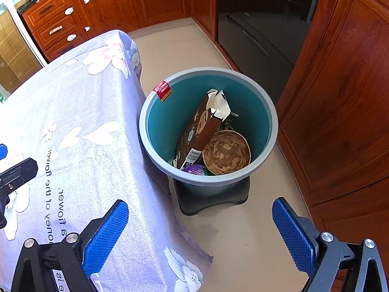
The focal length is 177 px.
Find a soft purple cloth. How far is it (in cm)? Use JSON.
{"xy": [88, 150], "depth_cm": 20.7}
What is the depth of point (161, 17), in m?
1.059
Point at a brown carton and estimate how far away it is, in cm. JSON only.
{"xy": [200, 133], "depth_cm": 33.2}
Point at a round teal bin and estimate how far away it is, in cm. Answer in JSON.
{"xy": [260, 92], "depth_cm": 30.2}
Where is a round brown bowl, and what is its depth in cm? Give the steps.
Position in the image: (226, 153)
Opposite edges: (202, 159), (248, 144)
Apparent size = √((248 − 202)² + (159 − 144)²) = 48 px
Actual size ≈ 10.3 cm
Distance from the camera = focal length × actual size ÷ apparent size = 177 × 10.3 ÷ 48 = 38.0 cm
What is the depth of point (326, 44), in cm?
26.1
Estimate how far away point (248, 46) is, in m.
0.610
